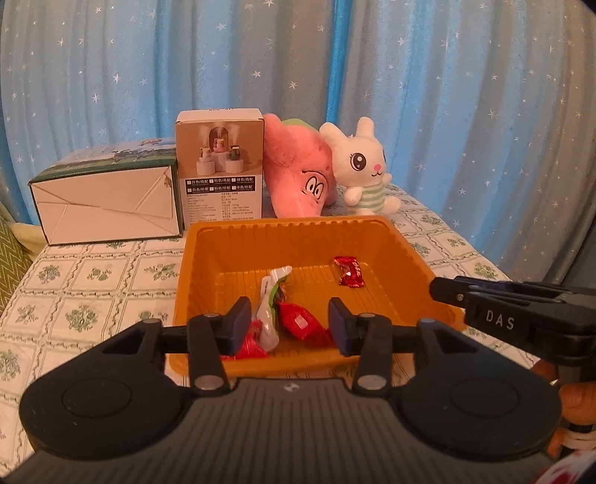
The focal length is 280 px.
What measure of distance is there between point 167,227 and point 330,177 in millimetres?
289

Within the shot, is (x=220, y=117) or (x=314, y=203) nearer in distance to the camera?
(x=220, y=117)

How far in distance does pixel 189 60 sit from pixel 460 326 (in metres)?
0.771

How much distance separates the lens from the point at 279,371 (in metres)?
0.198

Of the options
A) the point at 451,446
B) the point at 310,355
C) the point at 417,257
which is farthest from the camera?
the point at 417,257

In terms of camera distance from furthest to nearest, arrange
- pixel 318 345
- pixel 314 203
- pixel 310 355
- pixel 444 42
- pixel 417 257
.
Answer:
pixel 444 42 → pixel 314 203 → pixel 417 257 → pixel 318 345 → pixel 310 355

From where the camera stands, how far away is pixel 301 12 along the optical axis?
45.6 centimetres

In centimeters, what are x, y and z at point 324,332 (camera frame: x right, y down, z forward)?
(3.3, 9.5, 26.2)

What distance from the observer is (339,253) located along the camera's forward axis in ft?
1.283

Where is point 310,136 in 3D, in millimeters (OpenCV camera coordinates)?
(33, -171, 461)

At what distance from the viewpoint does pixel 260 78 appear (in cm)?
59.9

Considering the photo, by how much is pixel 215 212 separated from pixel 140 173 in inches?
5.55

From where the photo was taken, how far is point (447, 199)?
794 mm

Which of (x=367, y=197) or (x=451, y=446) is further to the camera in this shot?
(x=367, y=197)

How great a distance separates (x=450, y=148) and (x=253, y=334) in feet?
2.490

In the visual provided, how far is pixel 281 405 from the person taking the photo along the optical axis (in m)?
0.053

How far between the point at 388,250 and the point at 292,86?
0.415 m

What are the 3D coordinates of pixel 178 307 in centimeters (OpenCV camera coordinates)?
(-9.9, 6.4, 22.7)

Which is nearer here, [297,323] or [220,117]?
[297,323]

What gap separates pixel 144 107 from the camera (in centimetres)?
62.5

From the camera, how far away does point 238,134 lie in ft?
1.279

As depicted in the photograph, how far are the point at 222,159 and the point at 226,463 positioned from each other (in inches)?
16.15

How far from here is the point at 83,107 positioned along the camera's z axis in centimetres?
59.2
